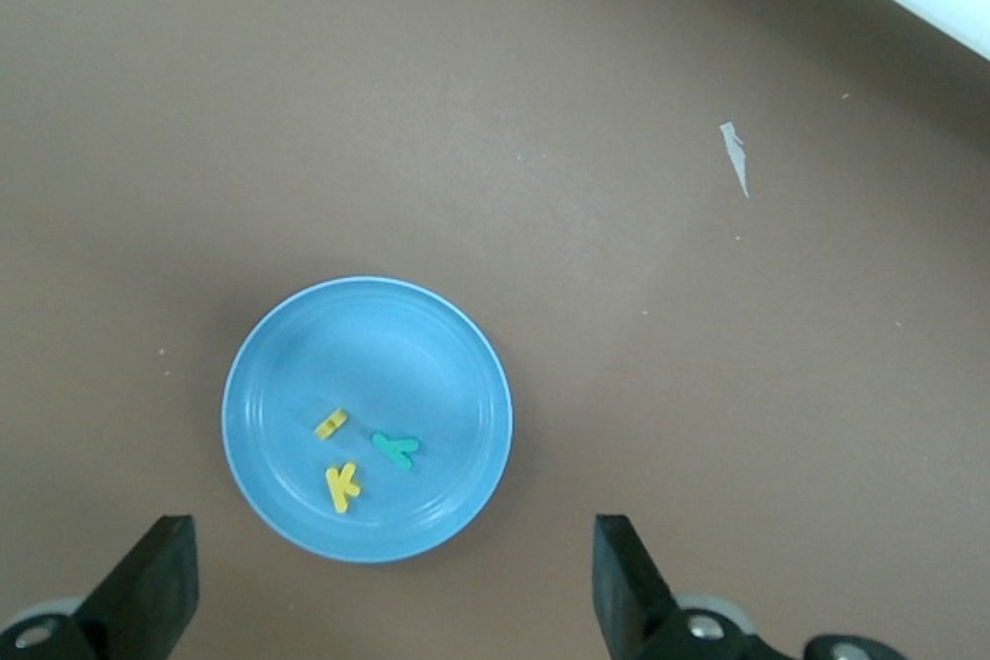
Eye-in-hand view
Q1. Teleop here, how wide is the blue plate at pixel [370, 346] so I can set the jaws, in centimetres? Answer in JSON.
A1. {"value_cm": 19.6}

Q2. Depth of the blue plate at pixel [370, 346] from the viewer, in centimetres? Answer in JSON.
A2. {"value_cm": 47.3}

